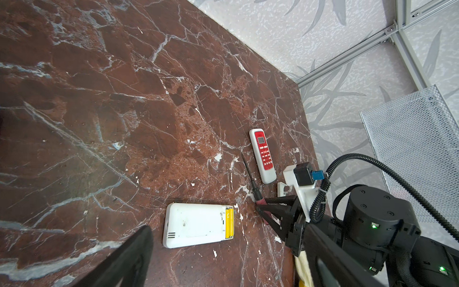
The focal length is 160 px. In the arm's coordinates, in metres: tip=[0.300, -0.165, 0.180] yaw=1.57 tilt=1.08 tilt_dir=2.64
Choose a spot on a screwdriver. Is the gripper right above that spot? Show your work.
Screwdriver: pixel (260, 201)
Spot straight below the gripper: (138, 228)
Error right in the picture ≈ 0.239 m
Error up in the picture ≈ 0.044 m
Picture right, in the arm's axes = (cos(yaw), sin(yaw)) = (cos(1.57), sin(1.57)) = (0.001, 1.000)
Picture up, in the arm's axes = (-sin(yaw), cos(yaw)) = (-1.000, 0.001)
Move = error right × picture right + error up × picture up = 0.239 × (0.001, 1.000) + 0.044 × (-1.000, 0.001) = (-0.044, 0.239) m
Target = tip + move = (0.300, -0.165) + (-0.044, 0.239) = (0.256, 0.074) m
Distance to move = √((-0.044)² + 0.239²) = 0.243 m
Lined up (within 0.02 m)? 0.243 ≥ 0.02, so no
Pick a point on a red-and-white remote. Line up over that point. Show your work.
Red-and-white remote: pixel (262, 152)
Spot straight below the gripper: (138, 228)
Error right in the picture ≈ 0.250 m
Error up in the picture ≈ 0.154 m
Picture right, in the arm's axes = (cos(yaw), sin(yaw)) = (cos(1.57), sin(1.57)) = (0.001, 1.000)
Picture up, in the arm's axes = (-sin(yaw), cos(yaw)) = (-1.000, 0.001)
Move = error right × picture right + error up × picture up = 0.250 × (0.001, 1.000) + 0.154 × (-1.000, 0.001) = (-0.154, 0.250) m
Target = tip + move = (0.300, -0.165) + (-0.154, 0.250) = (0.146, 0.085) m
Distance to move = √((-0.154)² + 0.250²) = 0.294 m
Lined up already (within 0.02 m)? 0.294 ≥ 0.02, so no
